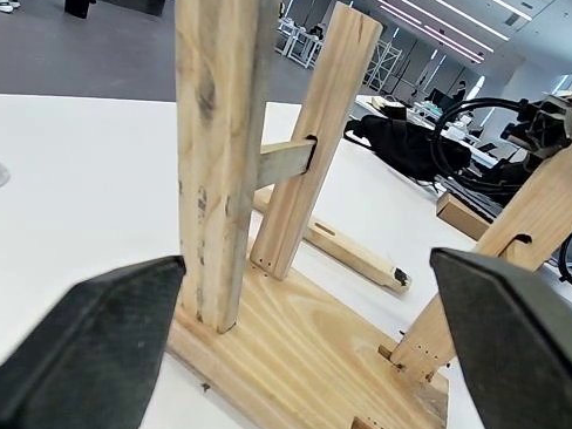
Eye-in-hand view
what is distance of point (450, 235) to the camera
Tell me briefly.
Looks like 74.2 centimetres.
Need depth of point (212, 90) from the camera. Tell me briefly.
Close to 16.2 centimetres.
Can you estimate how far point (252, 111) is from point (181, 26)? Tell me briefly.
Roughly 4.3 centimetres.
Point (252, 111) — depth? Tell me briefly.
Estimated at 16.6 centimetres.
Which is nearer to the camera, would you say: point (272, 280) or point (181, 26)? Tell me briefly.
That's point (181, 26).
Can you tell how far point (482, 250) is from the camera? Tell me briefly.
Approximately 25.5 centimetres.
